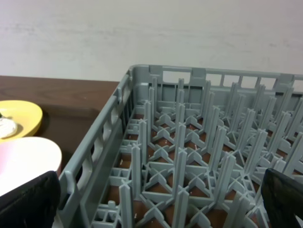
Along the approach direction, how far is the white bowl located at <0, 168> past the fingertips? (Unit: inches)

6 in

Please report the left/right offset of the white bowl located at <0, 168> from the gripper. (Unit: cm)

Left by 22 cm

